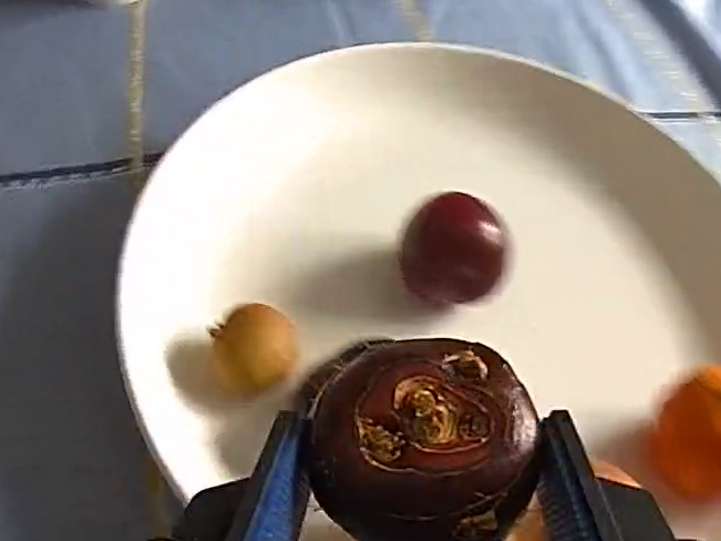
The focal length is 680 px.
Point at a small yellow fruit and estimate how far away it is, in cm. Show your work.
Location: (254, 348)
Edge pixels: (234, 307), (277, 387)
Span in pixels = sqrt((277 - 234)^2 + (387 - 307)^2) = 91 px
Actual span: about 2.8 cm
Distance from the camera = focal length * actual span / span in pixels = 680 * 2.8 / 91 = 20.9 cm
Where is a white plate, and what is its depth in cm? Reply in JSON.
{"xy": [320, 132], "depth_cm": 27.7}
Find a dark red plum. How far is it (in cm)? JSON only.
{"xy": [452, 248], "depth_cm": 22.8}
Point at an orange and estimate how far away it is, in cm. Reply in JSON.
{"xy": [718, 431], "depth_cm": 19.9}
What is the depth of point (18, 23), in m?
0.316
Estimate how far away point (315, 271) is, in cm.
25.2
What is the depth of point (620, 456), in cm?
22.9
